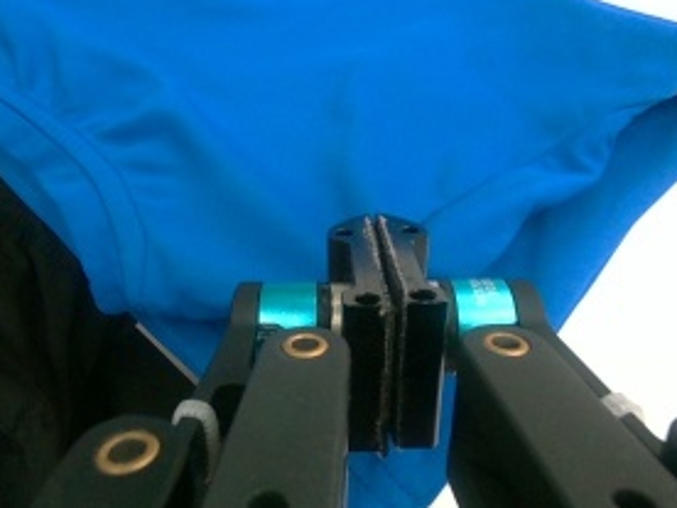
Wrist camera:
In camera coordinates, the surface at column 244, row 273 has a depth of 17 cm.
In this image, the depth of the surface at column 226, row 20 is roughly 21 cm.
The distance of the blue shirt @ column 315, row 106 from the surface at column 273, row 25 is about 4 cm.
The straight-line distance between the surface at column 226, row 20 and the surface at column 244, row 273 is 11 cm.
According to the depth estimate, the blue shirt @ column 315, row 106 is 20 cm from the camera.
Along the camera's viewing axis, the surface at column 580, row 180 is 18 cm out.
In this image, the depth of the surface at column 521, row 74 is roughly 20 cm.
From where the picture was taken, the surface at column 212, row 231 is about 17 cm away.
